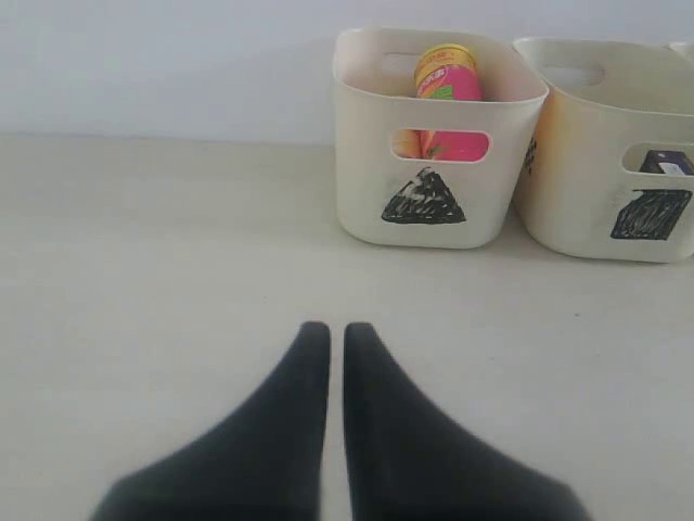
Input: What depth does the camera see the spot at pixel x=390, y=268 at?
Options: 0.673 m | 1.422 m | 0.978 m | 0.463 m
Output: 0.463 m
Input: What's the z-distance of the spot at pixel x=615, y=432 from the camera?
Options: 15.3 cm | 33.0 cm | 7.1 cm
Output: 33.0 cm
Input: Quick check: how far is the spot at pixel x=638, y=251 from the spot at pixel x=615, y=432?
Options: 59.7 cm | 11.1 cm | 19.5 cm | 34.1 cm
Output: 19.5 cm
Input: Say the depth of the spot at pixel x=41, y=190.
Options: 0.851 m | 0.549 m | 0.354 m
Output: 0.549 m
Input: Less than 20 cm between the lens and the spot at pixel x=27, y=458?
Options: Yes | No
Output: No
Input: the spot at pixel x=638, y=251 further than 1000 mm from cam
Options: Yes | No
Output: No
